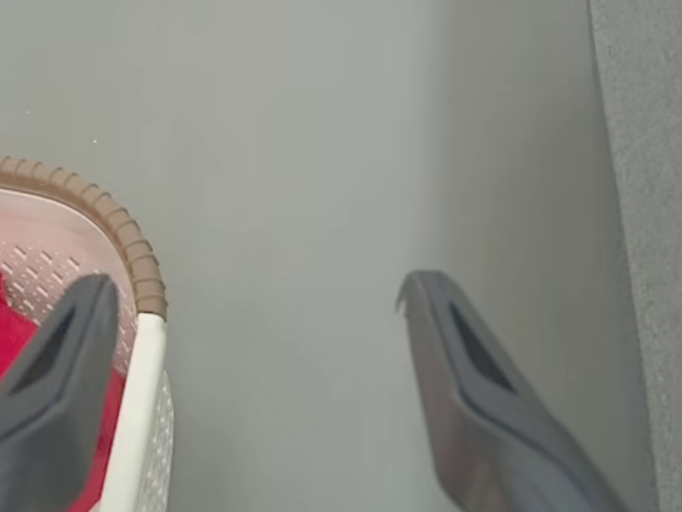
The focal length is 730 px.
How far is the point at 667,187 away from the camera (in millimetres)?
229

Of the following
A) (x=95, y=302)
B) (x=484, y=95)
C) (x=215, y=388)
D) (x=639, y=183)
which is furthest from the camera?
(x=484, y=95)

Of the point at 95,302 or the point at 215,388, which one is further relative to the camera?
the point at 215,388

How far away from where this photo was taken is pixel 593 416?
32.9cm

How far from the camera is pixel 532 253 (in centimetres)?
36.8

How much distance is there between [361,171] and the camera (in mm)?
391

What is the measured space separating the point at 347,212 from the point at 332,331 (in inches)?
2.58

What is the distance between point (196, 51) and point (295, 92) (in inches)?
2.76

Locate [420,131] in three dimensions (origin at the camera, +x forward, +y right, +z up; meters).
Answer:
(0.403, 0.042, 0.067)

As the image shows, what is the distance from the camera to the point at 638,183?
253 mm

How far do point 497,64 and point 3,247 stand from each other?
287mm

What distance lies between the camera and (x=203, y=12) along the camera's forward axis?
447 mm

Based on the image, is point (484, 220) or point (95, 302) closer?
point (95, 302)

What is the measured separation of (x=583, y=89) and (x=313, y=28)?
0.155 meters

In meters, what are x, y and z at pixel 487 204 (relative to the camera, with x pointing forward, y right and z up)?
(0.382, 0.073, 0.026)

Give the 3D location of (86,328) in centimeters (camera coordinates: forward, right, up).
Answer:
(9.6, -3.4, -1.0)

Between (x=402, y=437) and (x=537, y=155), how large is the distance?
16.5cm

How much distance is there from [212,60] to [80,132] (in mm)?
90

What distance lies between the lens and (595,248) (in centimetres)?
36.9

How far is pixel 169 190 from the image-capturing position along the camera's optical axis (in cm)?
38.5

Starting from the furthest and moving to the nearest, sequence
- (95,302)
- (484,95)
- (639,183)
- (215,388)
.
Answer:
1. (484,95)
2. (215,388)
3. (639,183)
4. (95,302)

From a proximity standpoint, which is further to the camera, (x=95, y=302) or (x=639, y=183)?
(x=639, y=183)

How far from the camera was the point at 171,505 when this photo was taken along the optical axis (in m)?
0.310
